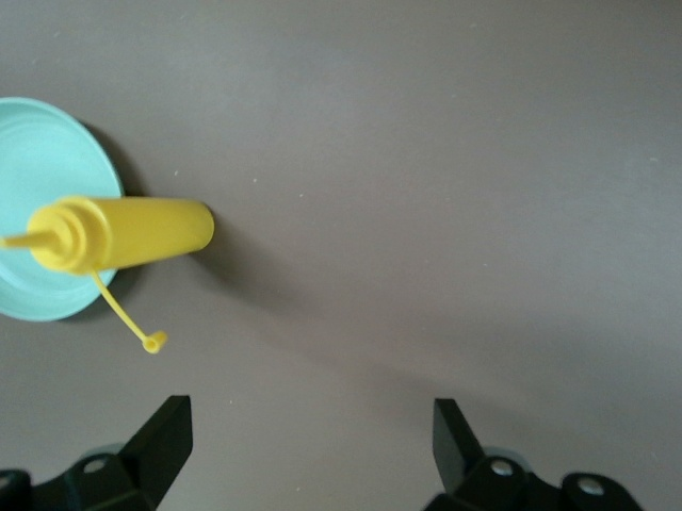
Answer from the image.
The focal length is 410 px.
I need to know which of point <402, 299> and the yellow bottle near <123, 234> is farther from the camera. point <402, 299>
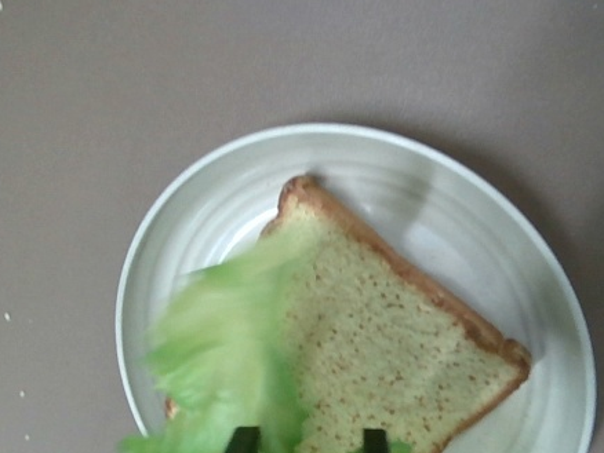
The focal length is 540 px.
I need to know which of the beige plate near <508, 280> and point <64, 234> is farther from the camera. point <64, 234>
